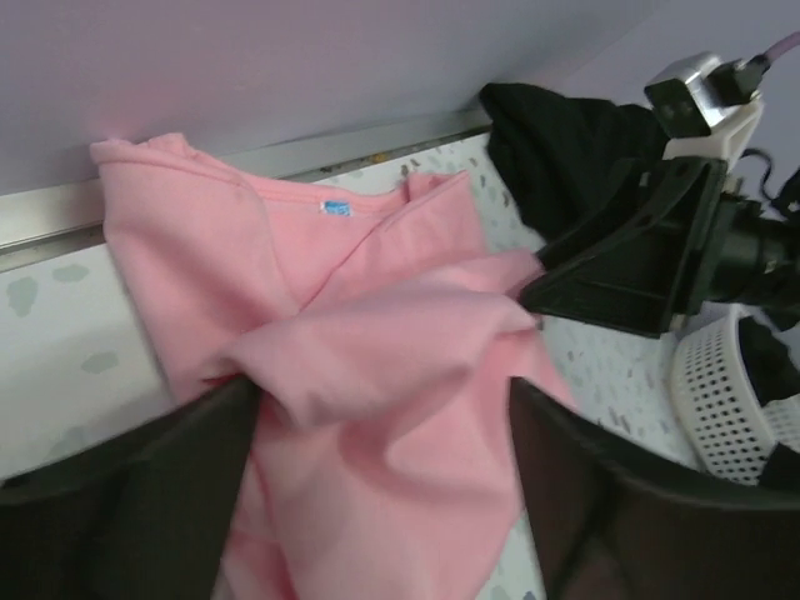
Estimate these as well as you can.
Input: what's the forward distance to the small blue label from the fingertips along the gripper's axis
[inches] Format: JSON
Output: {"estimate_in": 6.2}
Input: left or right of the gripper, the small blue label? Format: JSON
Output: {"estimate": "left"}
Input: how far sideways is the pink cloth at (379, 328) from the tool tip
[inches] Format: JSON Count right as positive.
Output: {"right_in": -0.1}
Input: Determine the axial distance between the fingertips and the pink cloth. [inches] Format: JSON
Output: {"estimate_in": 1.5}
